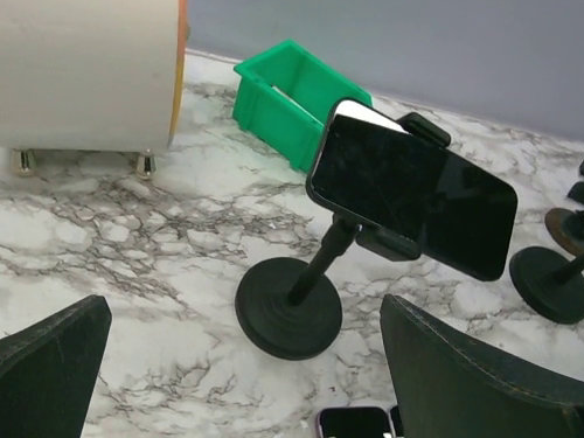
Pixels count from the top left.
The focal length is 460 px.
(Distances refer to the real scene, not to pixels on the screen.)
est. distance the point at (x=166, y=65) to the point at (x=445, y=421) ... 352 mm
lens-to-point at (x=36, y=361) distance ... 97 mm
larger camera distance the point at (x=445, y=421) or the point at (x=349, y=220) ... the point at (x=349, y=220)
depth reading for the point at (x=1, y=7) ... 318 mm
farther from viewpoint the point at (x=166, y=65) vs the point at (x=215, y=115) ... the point at (x=215, y=115)
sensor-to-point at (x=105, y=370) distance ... 375 mm
